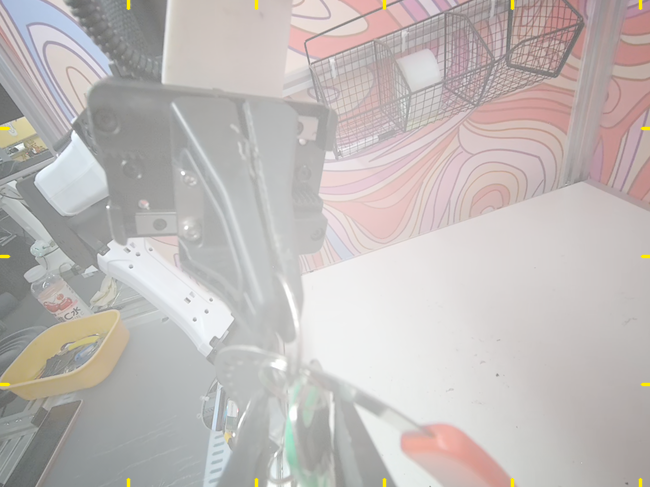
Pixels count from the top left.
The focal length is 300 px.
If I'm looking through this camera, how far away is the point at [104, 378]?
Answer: 59.6 cm
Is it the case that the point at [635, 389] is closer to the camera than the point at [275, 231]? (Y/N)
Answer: N
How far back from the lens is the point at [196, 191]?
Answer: 10.9 cm
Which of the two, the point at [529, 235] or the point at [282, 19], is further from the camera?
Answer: the point at [529, 235]
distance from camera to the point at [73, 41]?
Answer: 46.5 cm
